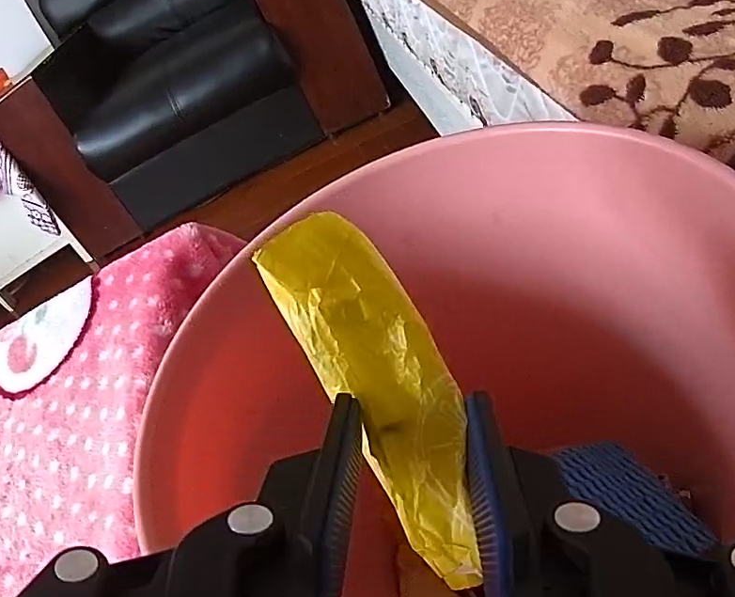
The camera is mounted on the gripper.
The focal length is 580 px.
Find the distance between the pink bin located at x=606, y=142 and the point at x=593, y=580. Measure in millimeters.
Approximately 177 millimeters.
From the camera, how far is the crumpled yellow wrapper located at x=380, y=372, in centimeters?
Approximately 12.2 centimeters.
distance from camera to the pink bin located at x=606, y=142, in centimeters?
Approximately 20.1 centimeters.
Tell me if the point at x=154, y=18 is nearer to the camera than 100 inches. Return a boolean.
True
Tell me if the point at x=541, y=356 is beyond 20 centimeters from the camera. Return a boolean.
True
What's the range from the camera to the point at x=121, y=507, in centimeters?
Approximately 20.8 centimeters.
